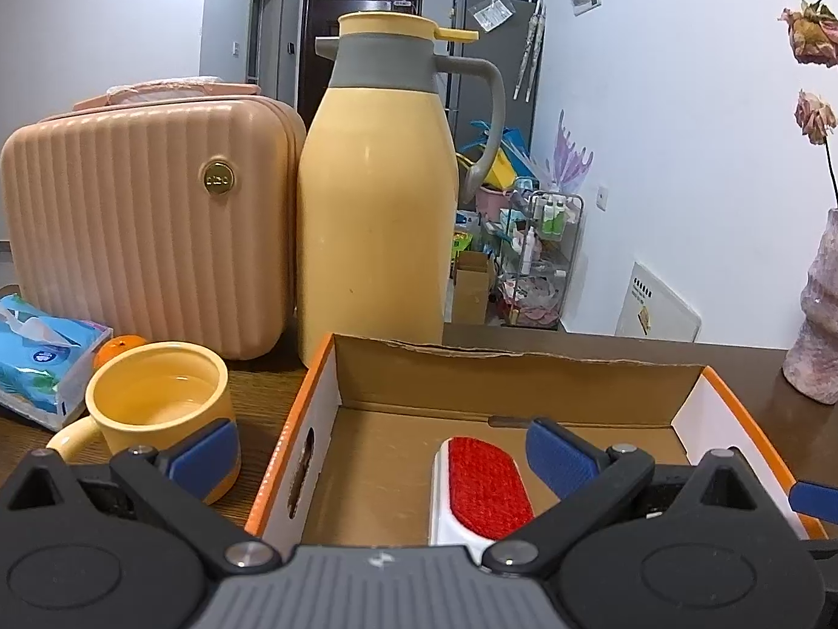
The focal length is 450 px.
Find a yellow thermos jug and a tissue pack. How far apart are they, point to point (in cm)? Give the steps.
Yellow thermos jug: at (379, 189), depth: about 33.1 cm
Tissue pack: at (26, 359), depth: about 27.4 cm
Offset across the image: about 30.6 cm
Depth offset = 33.1 - 27.4 = 5.7 cm
Total distance = sqrt(offset across the image^2 + depth offset^2) = sqrt(30.6^2 + 5.7^2) = 31.1 cm
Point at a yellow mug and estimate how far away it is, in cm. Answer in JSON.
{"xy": [160, 392], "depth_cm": 29.2}
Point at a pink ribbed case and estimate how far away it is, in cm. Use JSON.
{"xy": [120, 235], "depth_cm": 33.8}
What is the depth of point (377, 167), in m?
0.326
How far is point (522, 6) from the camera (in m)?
2.281
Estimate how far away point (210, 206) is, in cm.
32.9
